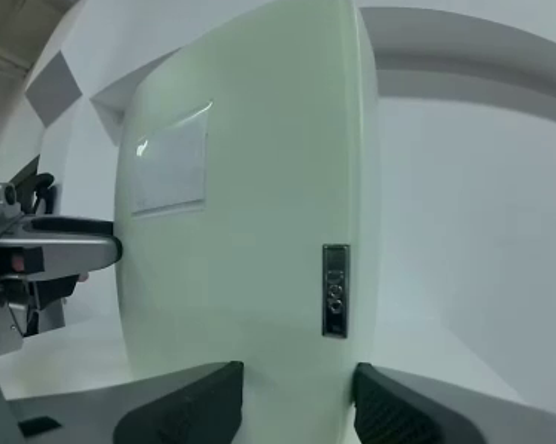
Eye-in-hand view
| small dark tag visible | Yes. |
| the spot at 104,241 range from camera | 149 millimetres. |
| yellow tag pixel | Yellow tag not found. |
